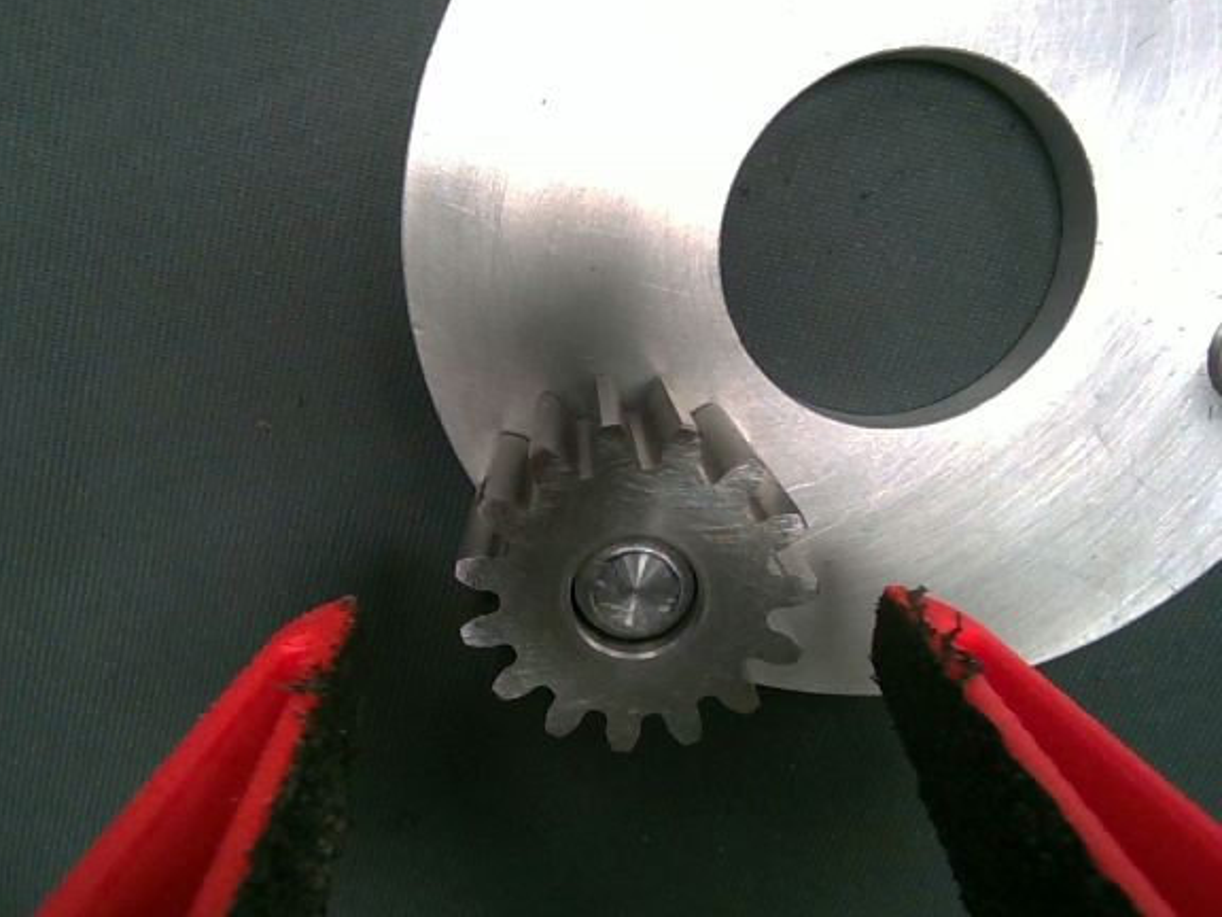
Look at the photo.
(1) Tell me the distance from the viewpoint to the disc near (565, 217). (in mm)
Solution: approximately 112 millimetres
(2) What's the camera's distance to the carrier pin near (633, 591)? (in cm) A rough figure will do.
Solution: approximately 10 centimetres
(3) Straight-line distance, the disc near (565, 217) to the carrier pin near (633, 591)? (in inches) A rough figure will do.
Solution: approximately 2 inches
